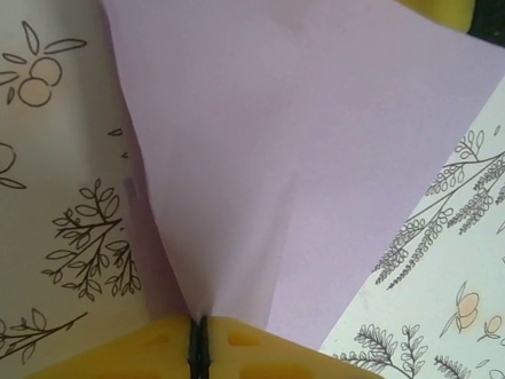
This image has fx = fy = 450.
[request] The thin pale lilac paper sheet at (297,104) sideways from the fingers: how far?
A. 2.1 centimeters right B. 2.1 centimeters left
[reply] A
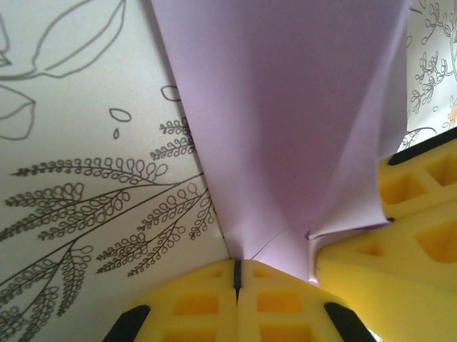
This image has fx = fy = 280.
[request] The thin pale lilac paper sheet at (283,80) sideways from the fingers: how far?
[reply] 1.3 centimeters right
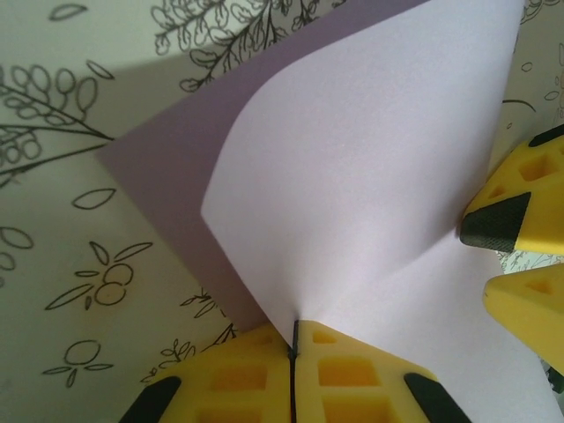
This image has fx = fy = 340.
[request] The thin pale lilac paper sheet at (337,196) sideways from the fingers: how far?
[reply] 1.1 centimeters right
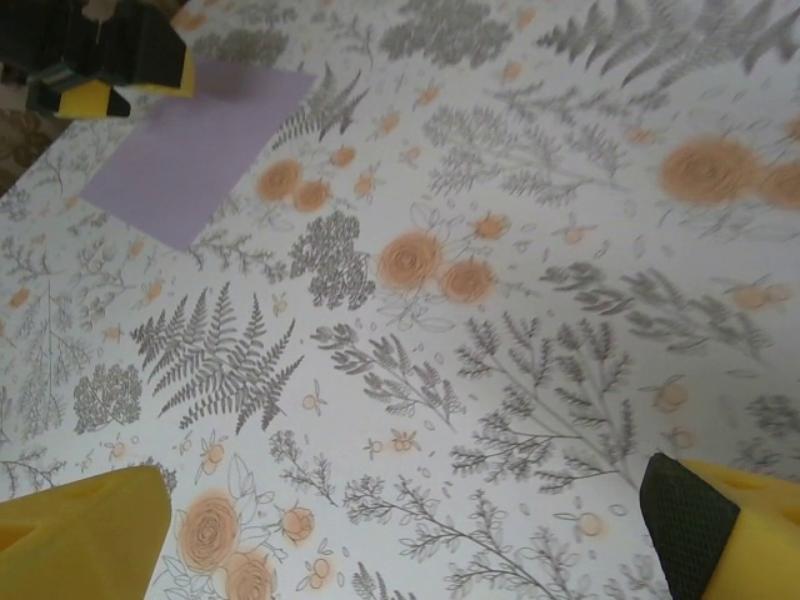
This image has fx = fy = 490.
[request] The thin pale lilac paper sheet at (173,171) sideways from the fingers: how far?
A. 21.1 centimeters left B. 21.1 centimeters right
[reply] A
